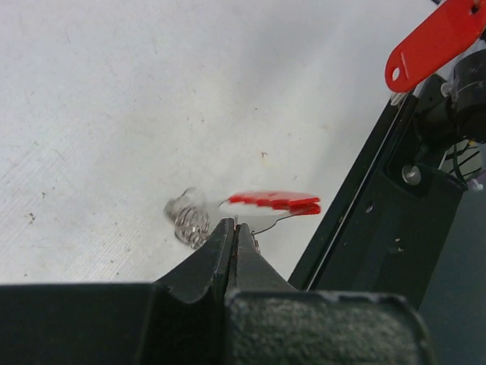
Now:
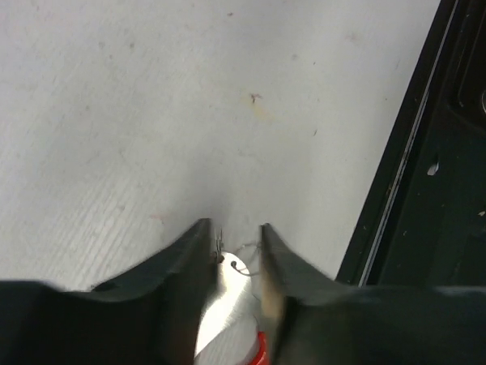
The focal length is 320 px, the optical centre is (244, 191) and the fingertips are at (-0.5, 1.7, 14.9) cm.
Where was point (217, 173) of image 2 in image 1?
[238, 192]
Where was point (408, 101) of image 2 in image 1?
[357, 167]
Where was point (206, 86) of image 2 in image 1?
[238, 145]
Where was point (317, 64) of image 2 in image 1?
[301, 140]
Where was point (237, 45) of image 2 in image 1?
[258, 125]
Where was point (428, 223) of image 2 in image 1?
[361, 240]
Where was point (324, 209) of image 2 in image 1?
[296, 223]
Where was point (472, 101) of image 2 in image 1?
[397, 171]
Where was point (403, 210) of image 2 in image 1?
[347, 231]
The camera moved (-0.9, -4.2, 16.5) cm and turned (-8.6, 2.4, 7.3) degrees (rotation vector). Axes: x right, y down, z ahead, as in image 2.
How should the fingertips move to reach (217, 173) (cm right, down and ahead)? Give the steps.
Same point in image 1: (238, 192)
Lens distortion: small
With the camera's turn undone = (238, 192) rotated by (8.6, -2.4, -7.3) degrees = (222, 145)
Parallax in y = 145 − 173 = -28 px
Pixels from centre = 145 − 191 = -46 px
Depth = (focal length × move down − pixels from centre × move ahead) / parallax = (320 × (-4.2) − (-46) × 16.5) / (-28) = (-1344 − (-759)) / (-28) = -585 / (-28) = 20.9 cm
Right of the camera = (x − centre x) × depth / focal length = (217 − 244) × 20.9 / 320 = -1.8 cm
Down from the camera = (y − centre y) × depth / focal length = (173 − 191) × 20.9 / 320 = -1.2 cm
Offset = (right, down, depth) − fingertips = (-1.8, -1.2, 20.9) − (-0.5, 1.7, 14.9) = (-1.3, -2.9, 6.0) cm
If I closed now, would that point be between the fingertips? no
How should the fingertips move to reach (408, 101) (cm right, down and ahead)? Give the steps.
Same point in image 1: (357, 167)
Lens distortion: small
With the camera's turn undone = (357, 167) rotated by (8.6, -2.4, -7.3) degrees = (338, 105)
Parallax in x = 338 − 408 = -70 px
Pixels from centre = 338 − 244 = 94 px
Depth = (focal length × move right − pixels from centre × move ahead) / parallax = (320 × (-0.9) − 94 × 16.5) / (-70) = (-288 − 1551) / (-70) = -1839 / (-70) = 26.3 cm
Right of the camera ≈ 13.7 cm
Down from the camera ≈ -7.5 cm
Offset = (right, down, depth) − fingertips = (13.7, -7.5, 26.3) − (-0.5, 1.7, 14.9) = (14.2, -9.2, 11.4) cm
If I closed now, would that point be between the fingertips? no
